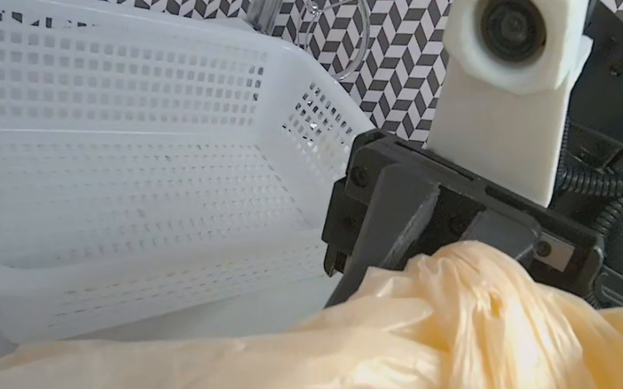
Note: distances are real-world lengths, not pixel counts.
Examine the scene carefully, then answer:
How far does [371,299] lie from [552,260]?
0.075 m

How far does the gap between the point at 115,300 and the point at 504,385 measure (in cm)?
27.6

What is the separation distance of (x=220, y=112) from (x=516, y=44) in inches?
17.93

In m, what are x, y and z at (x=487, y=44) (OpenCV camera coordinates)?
(0.052, -0.041, 0.139)

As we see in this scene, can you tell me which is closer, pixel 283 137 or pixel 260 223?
pixel 260 223

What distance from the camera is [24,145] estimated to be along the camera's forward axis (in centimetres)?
46.0

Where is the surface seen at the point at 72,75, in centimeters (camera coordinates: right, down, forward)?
(-20.2, -9.6, 47.4)

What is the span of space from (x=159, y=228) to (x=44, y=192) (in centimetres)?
8.8

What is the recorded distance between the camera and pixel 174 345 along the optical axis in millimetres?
119

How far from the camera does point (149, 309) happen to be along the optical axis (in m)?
0.372

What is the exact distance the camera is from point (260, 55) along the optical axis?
556 mm

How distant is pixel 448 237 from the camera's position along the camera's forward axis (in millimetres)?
158

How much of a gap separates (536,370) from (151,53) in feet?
1.528

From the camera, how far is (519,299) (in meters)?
0.119

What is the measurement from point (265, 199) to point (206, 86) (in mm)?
126

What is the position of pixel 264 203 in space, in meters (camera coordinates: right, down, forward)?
(-0.044, 0.011, 0.538)

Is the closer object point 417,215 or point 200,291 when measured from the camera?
point 417,215

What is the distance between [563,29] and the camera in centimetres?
12.3

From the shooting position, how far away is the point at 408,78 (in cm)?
77.0

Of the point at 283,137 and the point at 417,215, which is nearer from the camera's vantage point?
the point at 417,215

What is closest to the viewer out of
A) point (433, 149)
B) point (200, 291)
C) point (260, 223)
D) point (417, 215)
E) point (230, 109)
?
point (417, 215)

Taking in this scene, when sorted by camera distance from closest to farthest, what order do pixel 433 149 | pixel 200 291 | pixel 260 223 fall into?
pixel 433 149 → pixel 200 291 → pixel 260 223

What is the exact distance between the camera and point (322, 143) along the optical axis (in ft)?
1.826
